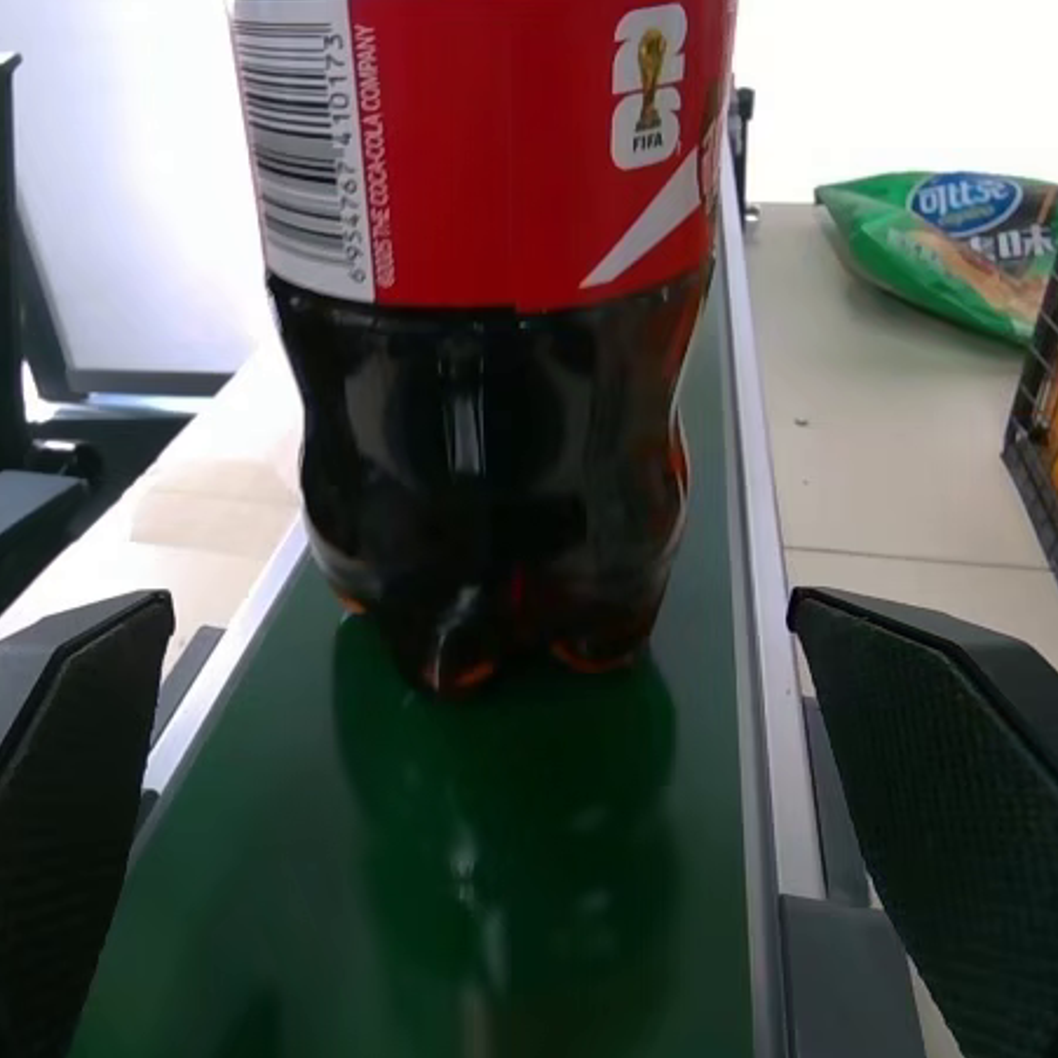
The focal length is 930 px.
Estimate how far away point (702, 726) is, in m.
0.139
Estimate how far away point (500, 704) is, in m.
0.146
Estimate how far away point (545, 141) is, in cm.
10.3
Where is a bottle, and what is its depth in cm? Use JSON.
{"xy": [484, 137], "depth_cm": 10.3}
